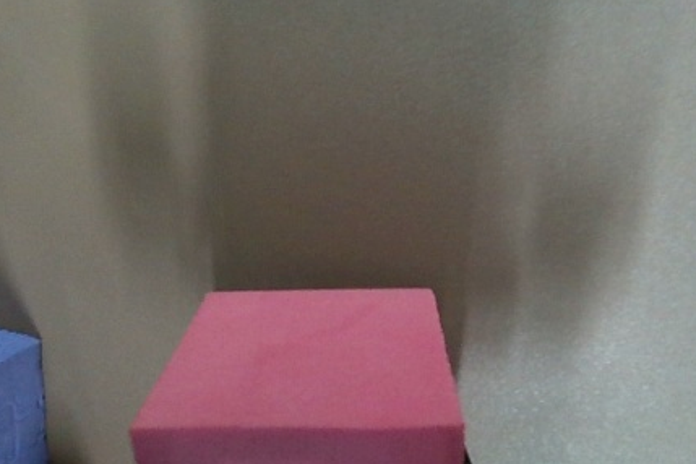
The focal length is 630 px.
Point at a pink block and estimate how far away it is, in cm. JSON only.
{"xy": [297, 433], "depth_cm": 11.0}
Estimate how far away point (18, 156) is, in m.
0.187
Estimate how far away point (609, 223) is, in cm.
15.5
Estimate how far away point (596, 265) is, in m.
0.158
